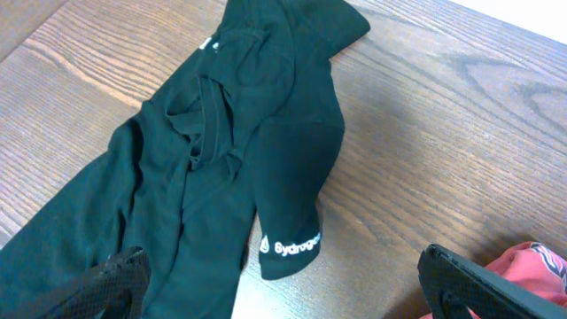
what depth is pixel x=425, y=207 at
In inches, please.
Answer:
Depth: 12.0 inches.
What's the spatial distance between pixel x=229, y=19 and pixel x=131, y=262 (inches)?
Answer:
14.1 inches
Depth to pixel x=83, y=89, please. In inches, please.
Answer:
It's 14.1 inches away.
How far off is pixel x=131, y=262 from whoever took this picture (inches)?
Answer:
Its depth is about 3.3 inches.
